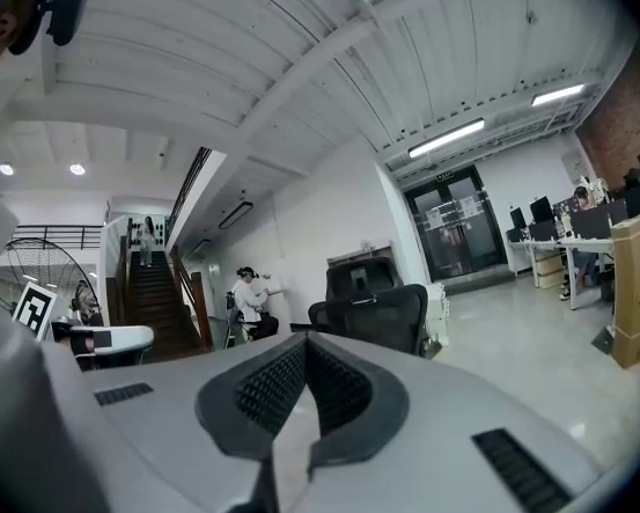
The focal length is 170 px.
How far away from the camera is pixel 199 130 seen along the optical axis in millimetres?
1185

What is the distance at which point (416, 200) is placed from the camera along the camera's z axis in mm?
3948

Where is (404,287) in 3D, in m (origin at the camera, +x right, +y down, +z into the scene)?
(0.333, 0.124, 0.657)

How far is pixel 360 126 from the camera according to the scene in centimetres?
197.6

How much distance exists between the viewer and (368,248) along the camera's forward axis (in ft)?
6.750

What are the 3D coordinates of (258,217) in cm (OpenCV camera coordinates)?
(-127.7, -82.1, 345.1)

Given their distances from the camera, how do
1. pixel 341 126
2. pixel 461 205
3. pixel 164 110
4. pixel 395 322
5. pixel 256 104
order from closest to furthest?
pixel 395 322 < pixel 164 110 < pixel 256 104 < pixel 341 126 < pixel 461 205

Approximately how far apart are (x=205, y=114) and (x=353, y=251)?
230.1 cm

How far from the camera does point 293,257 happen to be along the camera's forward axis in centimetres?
289.0

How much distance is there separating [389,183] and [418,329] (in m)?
2.342

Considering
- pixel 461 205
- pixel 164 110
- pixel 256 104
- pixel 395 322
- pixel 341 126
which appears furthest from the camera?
pixel 461 205

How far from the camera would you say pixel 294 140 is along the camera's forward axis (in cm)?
200.4

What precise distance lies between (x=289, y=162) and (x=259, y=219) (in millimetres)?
1576

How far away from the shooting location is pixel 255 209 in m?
3.519

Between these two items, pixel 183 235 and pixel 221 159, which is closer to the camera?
pixel 221 159

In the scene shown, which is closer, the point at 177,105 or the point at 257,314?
the point at 177,105

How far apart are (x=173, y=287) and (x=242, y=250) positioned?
2.171 metres

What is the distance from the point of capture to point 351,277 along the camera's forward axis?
681mm

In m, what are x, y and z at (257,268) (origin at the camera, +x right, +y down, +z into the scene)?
(-1.303, 0.251, 3.512)

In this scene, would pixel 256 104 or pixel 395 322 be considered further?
pixel 256 104

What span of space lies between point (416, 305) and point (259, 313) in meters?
2.086

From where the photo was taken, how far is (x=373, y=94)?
1482mm

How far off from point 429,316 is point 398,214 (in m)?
1.351
